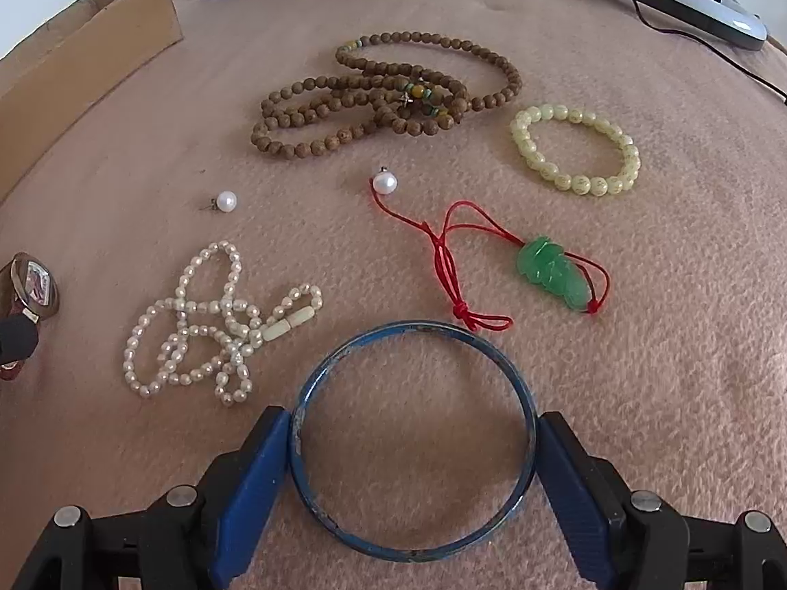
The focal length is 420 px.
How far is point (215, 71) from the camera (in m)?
0.22
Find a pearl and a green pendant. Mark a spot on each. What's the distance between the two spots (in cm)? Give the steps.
Pearl: at (383, 180), depth ≈ 15.4 cm
Green pendant: at (543, 264), depth ≈ 13.9 cm
Offset in the image plane ≈ 6.4 cm
Depth offset = 15.4 − 13.9 = 1.5 cm
Distance = √(offset in the image plane² + depth offset²) = √(6.4² + 1.5²) = 6.6 cm
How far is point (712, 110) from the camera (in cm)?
19.5
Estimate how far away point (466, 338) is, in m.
0.13
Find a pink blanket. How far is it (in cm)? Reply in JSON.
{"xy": [753, 360], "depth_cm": 12.0}
